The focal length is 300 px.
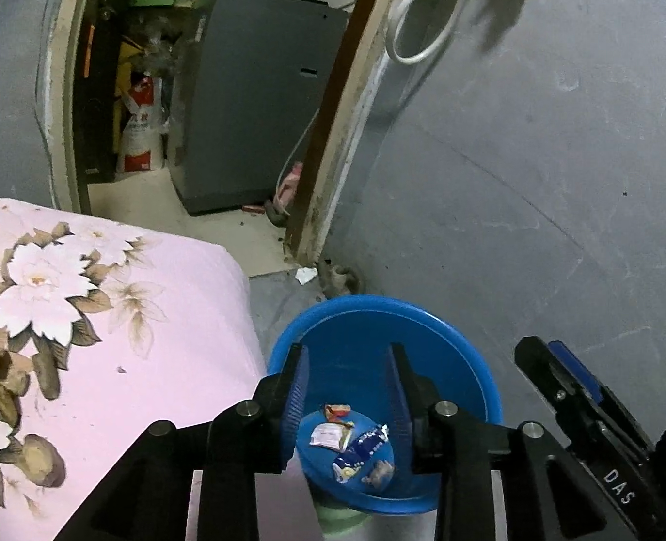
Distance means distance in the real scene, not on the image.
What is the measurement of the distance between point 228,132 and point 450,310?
895 mm

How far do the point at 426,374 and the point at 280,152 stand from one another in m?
0.971

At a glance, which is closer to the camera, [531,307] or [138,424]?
[138,424]

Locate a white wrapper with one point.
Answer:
(329, 435)

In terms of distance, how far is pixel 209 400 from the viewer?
0.173 meters

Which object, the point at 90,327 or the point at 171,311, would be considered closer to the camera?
the point at 90,327

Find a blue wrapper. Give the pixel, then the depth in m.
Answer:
[364, 445], 0.456 m

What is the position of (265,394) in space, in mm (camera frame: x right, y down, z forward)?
(-22, 39, 87)

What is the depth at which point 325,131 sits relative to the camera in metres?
0.771

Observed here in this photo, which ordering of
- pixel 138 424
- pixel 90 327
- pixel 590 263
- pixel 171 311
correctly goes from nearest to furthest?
1. pixel 138 424
2. pixel 90 327
3. pixel 171 311
4. pixel 590 263

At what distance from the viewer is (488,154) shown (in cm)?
54.3

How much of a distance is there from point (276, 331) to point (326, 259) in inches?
13.75

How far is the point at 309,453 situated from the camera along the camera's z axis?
1.419ft

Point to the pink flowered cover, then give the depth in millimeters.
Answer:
(115, 337), 167 millimeters

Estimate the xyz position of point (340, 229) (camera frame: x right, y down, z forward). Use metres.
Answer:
(0.023, -0.133, 0.970)

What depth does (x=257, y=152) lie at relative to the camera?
1.021 meters

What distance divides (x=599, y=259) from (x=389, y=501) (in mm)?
524

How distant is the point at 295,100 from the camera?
950 mm

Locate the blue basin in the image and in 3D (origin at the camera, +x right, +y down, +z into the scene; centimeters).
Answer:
(459, 362), at (16.4, 11.9, 35.1)

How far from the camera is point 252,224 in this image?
112.4cm

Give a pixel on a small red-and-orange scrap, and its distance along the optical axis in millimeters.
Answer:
[338, 411], 494 millimeters

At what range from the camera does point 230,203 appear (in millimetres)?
1126
